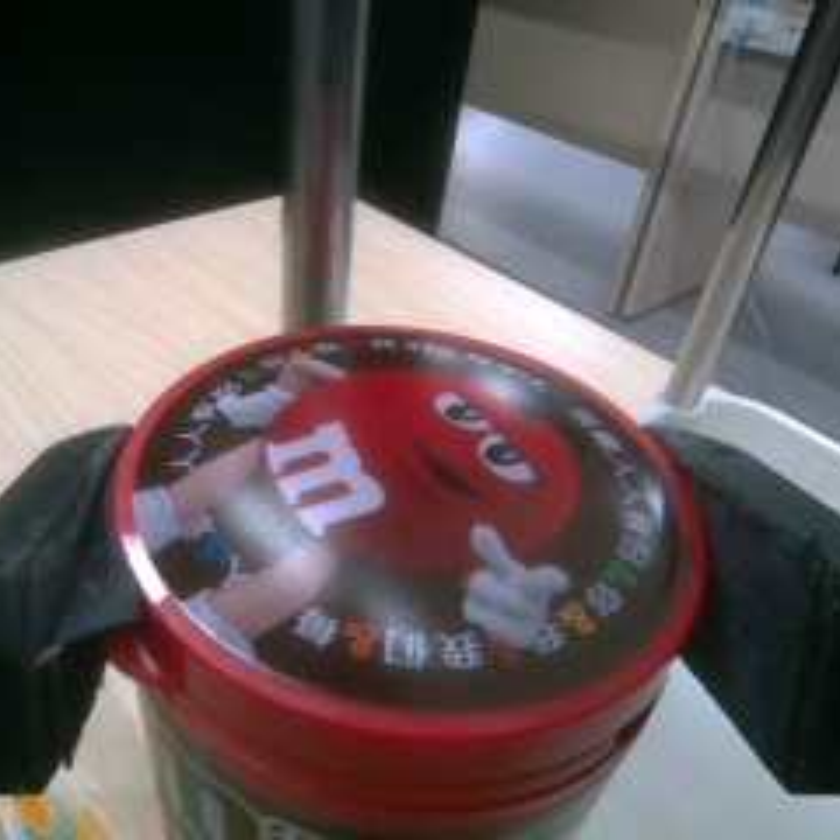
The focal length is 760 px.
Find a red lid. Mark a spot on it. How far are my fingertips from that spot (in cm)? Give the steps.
Where the fingertips would meet: pixel (373, 464), depth ≈ 11.2 cm
Red lid: pixel (397, 509), depth ≈ 7.6 cm
Ahead = object depth - fingertip depth = 7.6 - 11.2 = -3.6 cm
Right of the fingertips ≈ 0.0 cm
Down from the fingertips ≈ 0.2 cm
Distance = sqrt(ahead^2 + right^2 + down^2) = sqrt((-3.6)^2 + 0.0^2 + 0.2^2) = 3.6 cm
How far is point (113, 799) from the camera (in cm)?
21.3
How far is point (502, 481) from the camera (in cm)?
8.0
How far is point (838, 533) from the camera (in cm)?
7.0
